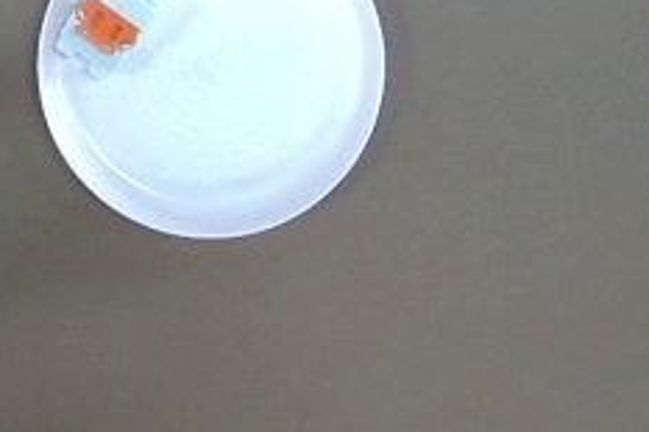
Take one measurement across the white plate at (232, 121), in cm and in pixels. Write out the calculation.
Actual size ≈ 18.5 cm
Opposite edges: (37, 65), (382, 65)
Size in the image = 382 - 37 = 345 px
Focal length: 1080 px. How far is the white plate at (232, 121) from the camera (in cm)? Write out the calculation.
Distance = focal length × actual size / size in the image = 1080 × 18.5 / 345 = 57.9 cm
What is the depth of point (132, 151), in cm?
59.5
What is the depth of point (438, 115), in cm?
59.5
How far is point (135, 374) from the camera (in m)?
0.614
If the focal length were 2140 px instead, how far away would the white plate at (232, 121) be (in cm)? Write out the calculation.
Distance = focal length × actual size / size in the image = 2140 × 18.5 / 345 = 114.8 cm
